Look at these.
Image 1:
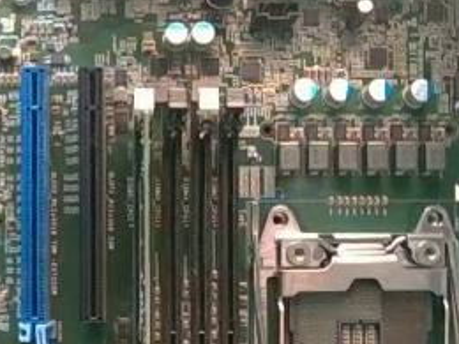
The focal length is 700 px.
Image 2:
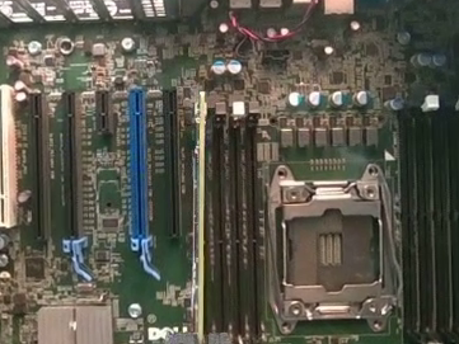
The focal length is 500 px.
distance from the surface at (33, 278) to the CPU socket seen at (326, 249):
182 mm
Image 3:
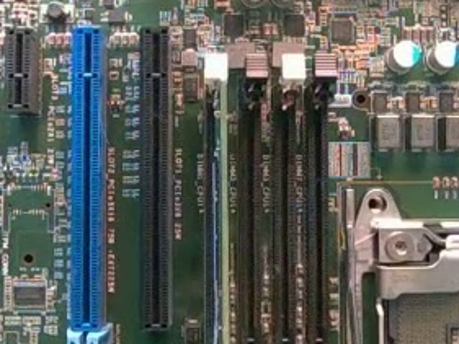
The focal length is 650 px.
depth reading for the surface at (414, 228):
197 mm
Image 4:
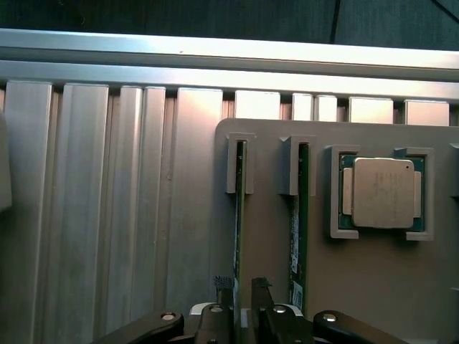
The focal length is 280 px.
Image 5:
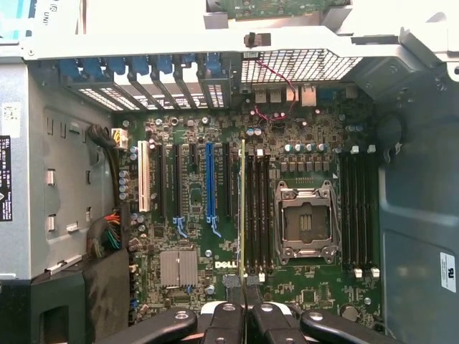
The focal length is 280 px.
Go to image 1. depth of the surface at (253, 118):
263 mm
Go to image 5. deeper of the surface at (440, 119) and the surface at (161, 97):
The surface at (161, 97)
